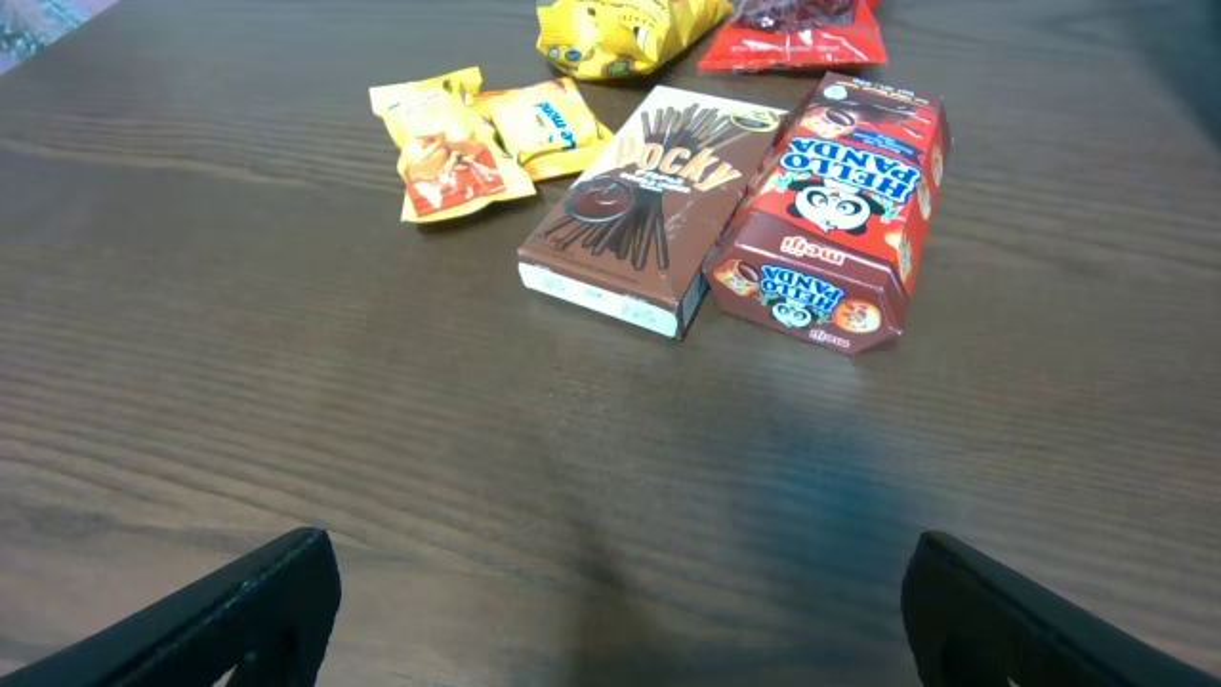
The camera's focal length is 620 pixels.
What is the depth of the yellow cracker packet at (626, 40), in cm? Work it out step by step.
True size ≈ 10.0 cm
Endpoints: (538, 40), (697, 40)
Size in the image = 697 - 538 = 159 px
Depth = focal length · true size / size in the image = 620 · 10.0 / 159 = 39.0 cm
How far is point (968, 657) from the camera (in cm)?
8.0
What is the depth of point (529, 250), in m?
0.270
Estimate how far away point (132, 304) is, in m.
0.293
